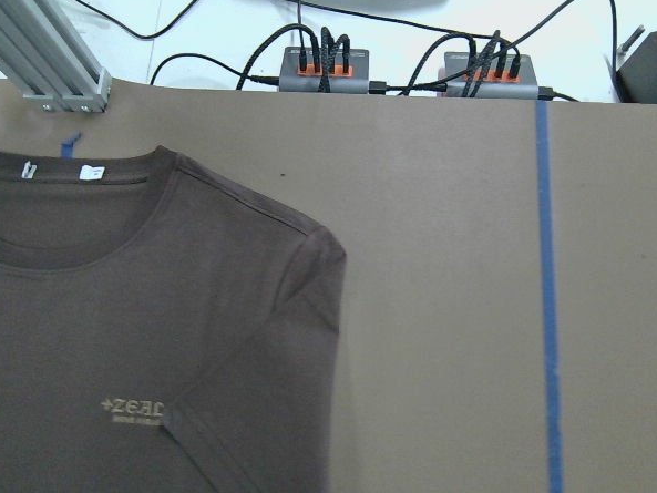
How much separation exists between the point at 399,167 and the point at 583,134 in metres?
0.159

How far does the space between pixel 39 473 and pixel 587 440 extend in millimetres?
390

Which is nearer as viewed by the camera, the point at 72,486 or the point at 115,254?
the point at 72,486

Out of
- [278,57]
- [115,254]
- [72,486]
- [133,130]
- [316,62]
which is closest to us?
[72,486]

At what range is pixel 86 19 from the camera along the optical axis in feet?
1.956

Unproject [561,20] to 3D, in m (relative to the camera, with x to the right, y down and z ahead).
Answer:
(0.266, -0.259, 0.585)

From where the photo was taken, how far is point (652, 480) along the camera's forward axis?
35.8 centimetres

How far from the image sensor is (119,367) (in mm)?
382

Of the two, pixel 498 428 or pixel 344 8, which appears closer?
pixel 498 428

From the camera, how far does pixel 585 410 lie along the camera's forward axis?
0.371 m

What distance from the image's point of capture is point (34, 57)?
1.214ft

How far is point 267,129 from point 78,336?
224 millimetres

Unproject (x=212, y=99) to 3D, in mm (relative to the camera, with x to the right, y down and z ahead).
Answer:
(-102, -129, 446)

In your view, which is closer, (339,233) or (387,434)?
(387,434)

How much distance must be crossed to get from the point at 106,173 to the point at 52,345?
0.143m

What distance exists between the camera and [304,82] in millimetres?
529

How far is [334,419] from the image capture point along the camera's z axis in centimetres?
37.1

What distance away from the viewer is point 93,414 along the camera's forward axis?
372mm

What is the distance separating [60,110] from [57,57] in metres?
0.077

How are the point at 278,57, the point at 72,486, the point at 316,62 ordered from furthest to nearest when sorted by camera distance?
the point at 278,57 → the point at 316,62 → the point at 72,486

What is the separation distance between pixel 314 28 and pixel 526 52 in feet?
0.792

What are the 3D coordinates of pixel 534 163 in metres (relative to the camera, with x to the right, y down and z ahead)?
(0.171, -0.069, 0.426)

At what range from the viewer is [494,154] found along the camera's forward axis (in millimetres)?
429
